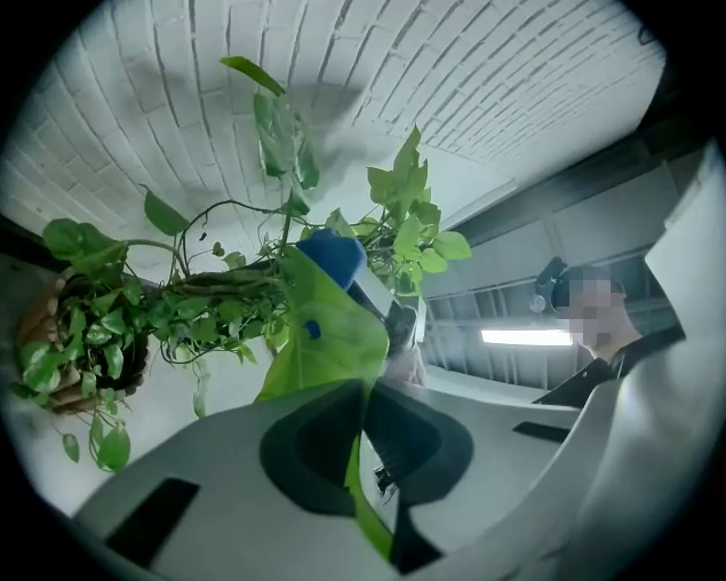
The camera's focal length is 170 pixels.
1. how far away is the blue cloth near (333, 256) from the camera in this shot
~0.6 feet
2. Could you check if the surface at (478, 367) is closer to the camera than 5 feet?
No
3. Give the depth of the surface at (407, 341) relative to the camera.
~0.7 feet
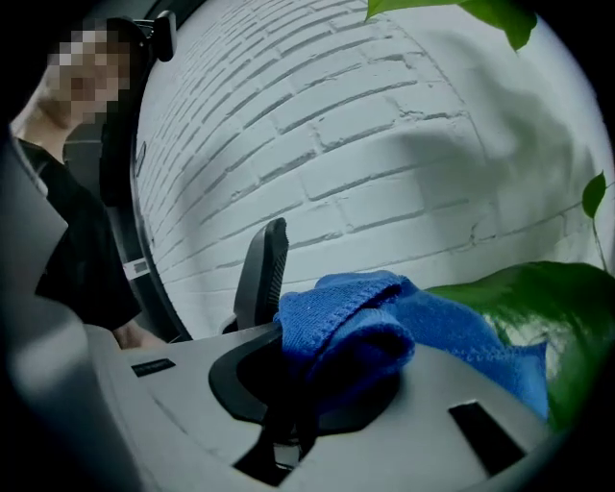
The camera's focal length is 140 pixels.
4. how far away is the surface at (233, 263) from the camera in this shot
~1.2 feet
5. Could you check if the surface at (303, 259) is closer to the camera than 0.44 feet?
No
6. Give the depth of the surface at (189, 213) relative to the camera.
~1.3 feet
